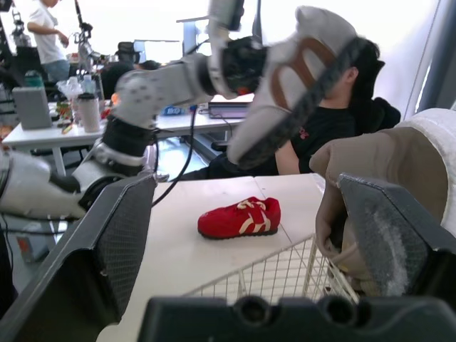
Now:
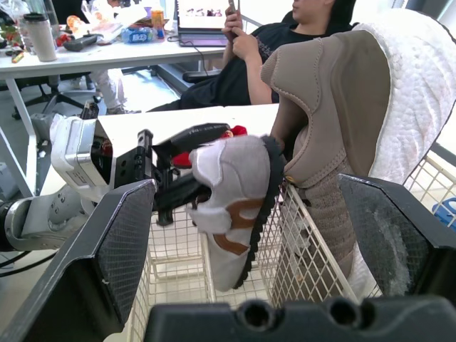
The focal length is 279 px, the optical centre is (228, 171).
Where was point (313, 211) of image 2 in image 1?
hidden
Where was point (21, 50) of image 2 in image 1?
[70, 122]
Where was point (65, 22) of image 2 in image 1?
[109, 98]
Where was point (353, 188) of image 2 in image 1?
on the gripper
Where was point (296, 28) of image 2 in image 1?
[320, 102]
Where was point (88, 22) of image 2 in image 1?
hidden
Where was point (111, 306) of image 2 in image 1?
on the gripper
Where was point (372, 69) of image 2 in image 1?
[428, 166]
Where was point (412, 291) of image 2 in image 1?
on the gripper
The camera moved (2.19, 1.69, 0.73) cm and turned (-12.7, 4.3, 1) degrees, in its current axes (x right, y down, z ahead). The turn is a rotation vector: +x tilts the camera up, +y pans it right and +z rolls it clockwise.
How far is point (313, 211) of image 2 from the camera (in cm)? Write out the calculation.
Same point in image 1: hidden, so can't triangulate
Depth by eye ≈ 20.0 cm
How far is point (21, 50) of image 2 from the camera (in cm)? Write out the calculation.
Same point in image 1: (70, 122)
Lens distortion: small
Corrected for the turn = (70, 122) rotated by (12.7, -4.3, -1) degrees = (27, 54)
Parallax in x = 27 − 21 = 6 px, too small to triangulate
Depth by eye ≈ 104.5 cm
